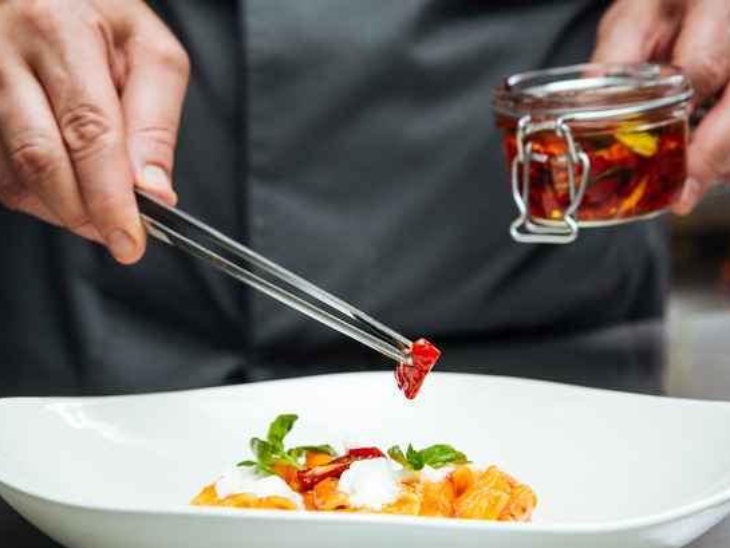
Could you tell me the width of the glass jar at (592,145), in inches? About 3 in
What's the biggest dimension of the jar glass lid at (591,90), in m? About 0.08 m
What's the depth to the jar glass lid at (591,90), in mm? About 665 mm
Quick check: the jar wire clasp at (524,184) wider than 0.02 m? Yep
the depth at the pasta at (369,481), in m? About 0.55 m
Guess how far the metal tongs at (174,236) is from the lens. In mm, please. About 623 mm
